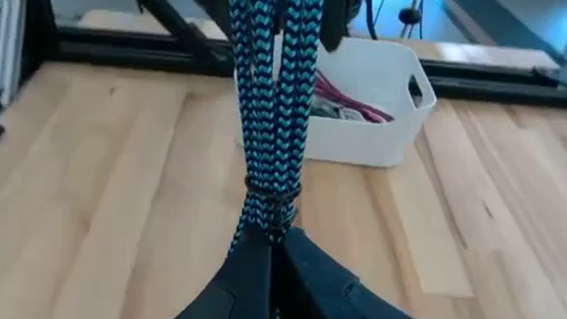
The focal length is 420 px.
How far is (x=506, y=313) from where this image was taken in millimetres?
346

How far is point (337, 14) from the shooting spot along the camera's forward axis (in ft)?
0.597

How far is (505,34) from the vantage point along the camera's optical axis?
3.194m

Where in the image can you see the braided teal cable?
(269,91)

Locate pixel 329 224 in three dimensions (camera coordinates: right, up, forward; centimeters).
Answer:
(4.1, -5.9, 38.8)

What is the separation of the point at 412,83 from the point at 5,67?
490 millimetres

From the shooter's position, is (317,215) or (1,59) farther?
(1,59)

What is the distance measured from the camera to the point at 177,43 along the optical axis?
0.575 meters

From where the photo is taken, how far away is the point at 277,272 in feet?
0.292

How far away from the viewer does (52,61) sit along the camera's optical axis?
1.741 feet

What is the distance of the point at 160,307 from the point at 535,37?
11.788 ft

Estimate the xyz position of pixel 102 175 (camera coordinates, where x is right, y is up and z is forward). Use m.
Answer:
(-0.175, -0.015, 0.390)

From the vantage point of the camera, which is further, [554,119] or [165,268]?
[554,119]

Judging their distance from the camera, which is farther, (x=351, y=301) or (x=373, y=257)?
(x=373, y=257)

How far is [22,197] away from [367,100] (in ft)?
1.330

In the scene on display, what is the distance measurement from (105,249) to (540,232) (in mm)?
395

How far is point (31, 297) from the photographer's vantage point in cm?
28.6

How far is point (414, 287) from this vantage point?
0.350 metres
